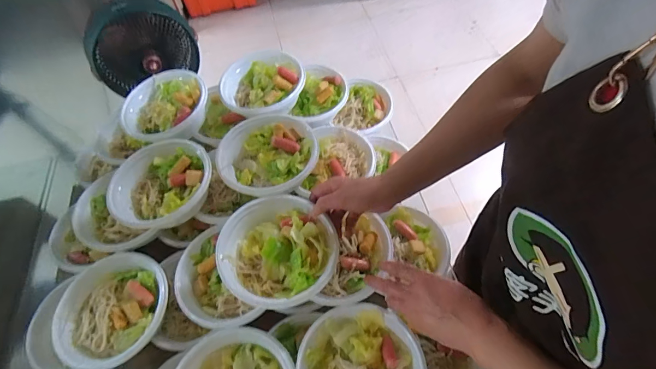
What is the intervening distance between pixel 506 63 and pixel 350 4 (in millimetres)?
2128

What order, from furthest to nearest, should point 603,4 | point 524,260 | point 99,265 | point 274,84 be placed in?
point 274,84
point 99,265
point 524,260
point 603,4

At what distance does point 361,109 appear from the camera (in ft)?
2.695

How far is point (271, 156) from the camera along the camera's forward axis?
613 millimetres

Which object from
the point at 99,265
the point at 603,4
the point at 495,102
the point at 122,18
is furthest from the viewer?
the point at 122,18

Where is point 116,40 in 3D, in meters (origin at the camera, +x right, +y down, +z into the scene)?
(-0.468, -0.318, 0.794)

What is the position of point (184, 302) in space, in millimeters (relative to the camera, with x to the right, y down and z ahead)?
(-214, 176, 537)

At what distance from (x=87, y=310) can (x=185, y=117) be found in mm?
350

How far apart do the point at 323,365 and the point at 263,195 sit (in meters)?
0.257

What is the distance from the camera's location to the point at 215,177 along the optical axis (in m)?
0.665

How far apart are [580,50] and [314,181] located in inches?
18.65

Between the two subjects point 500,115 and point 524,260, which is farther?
point 500,115

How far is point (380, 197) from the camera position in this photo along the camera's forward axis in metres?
0.490

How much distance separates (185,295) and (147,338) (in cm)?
7.6

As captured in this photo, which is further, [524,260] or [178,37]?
[178,37]

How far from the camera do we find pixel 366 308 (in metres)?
0.515

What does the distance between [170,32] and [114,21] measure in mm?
113

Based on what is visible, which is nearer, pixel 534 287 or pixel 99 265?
pixel 534 287

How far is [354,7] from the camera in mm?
2262

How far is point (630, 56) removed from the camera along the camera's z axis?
19.5 cm

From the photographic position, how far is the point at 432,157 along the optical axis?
1.538ft

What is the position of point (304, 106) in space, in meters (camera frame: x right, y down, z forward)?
(-0.050, -0.164, 0.761)

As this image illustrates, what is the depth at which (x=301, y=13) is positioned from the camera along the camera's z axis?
228.1 cm
